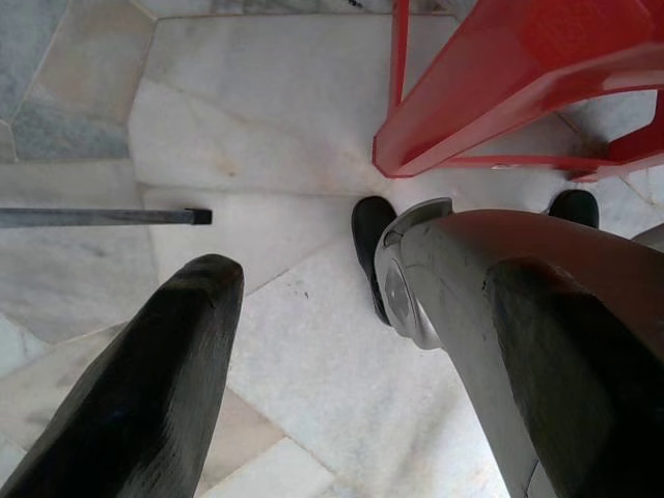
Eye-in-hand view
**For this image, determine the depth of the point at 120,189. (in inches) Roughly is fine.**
It's roughly 23 inches from the lens.

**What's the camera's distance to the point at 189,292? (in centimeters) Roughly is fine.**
Approximately 8 centimeters.

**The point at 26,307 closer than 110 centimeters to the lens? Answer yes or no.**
Yes

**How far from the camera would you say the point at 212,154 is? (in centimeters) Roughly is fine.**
It's roughly 59 centimeters from the lens.

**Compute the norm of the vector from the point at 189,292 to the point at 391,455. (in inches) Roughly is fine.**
I'd say 26 inches.

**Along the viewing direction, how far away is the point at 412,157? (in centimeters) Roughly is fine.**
45 centimeters or so.

